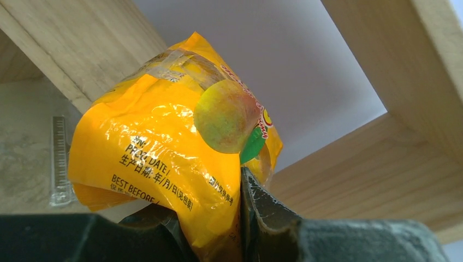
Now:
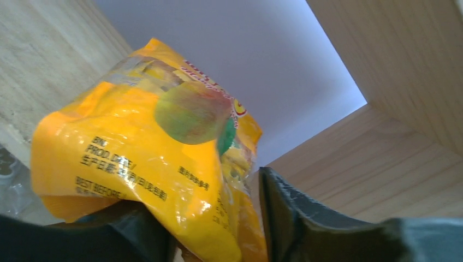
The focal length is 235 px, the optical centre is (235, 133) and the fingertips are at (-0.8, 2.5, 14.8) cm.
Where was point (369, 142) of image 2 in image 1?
[386, 149]
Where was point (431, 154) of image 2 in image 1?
[437, 162]
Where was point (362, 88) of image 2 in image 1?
[382, 98]
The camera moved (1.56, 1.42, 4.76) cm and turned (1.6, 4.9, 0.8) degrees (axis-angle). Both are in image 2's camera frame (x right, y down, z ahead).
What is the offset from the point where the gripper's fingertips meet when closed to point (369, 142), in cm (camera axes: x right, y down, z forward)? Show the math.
Same point in image 1: (386, 149)
Lens distortion: small, but there's too little parallax to triangulate reliably
Depth: about 23.8 cm
Right of the camera: about 13.8 cm
Down from the camera: about 1.0 cm
From the fingertips = (right, down, depth) - fingertips = (13.8, 1.0, 23.8) - (-0.8, 2.5, 14.8) = (14.6, -1.5, 9.0) cm
If I closed now, would that point be between the fingertips? no
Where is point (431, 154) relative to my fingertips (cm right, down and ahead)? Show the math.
Same point in image 1: (437, 162)
Lens distortion: small
Without the rotation = (437, 162) rotated by (-1.6, -4.9, -0.8) degrees = (405, 164)
Parallax in x = 405 - 431 = -26 px
Pixels from centre = 405 - 235 = 170 px
Depth = (focal length * move right - pixels from centre * move ahead) / parallax = (235 * 1.56 - 170 * 4.76) / (-26) = (366.6 - 809.2) / (-26) = -442.6 / (-26) = 17.0 cm
Right of the camera: about 14.4 cm
Down from the camera: about 1.6 cm
From the fingertips = (right, down, depth) - fingertips = (14.4, 1.6, 17.0) - (-0.8, 2.5, 14.8) = (15.2, -0.9, 2.2) cm
If I closed now, would that point be between the fingertips? no
